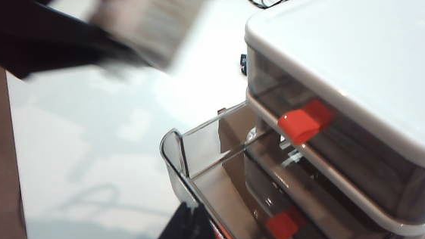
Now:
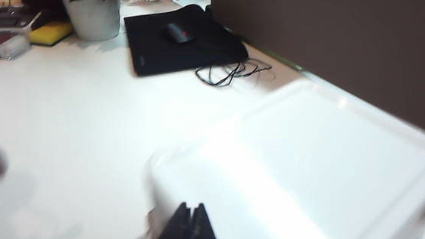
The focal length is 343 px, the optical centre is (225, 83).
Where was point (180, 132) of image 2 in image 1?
[236, 51]
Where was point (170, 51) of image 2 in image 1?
out of view
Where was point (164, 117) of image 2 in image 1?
[217, 37]
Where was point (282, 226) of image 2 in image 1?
[413, 78]
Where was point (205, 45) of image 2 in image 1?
out of view
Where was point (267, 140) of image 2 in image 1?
[376, 8]
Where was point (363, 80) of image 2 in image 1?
out of view
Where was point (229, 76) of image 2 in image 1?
out of view
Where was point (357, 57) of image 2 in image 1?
out of view
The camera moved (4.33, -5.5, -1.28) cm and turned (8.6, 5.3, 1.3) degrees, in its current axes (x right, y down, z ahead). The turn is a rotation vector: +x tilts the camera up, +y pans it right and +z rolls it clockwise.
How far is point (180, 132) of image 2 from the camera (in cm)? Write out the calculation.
Match in image 1: (236, 51)
Lens distortion: small
Without the rotation = (236, 51) rotated by (-8.6, -5.3, -1.3) degrees = (204, 103)
Disparity in y = 103 - 132 = -29 px
Pixels from centre = 103 - 83 = 20 px
Depth = (focal length * move down - pixels from centre * move ahead) / disparity = (343 * (-5.5) - 20 * (-1.28)) / (-29) = (-1886.5 - (-25.6)) / (-29) = -1860.9 / (-29) = 64.2 cm
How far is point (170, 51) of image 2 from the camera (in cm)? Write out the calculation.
Match in image 1: out of view, so can't triangulate
Depth ≈ 87.8 cm
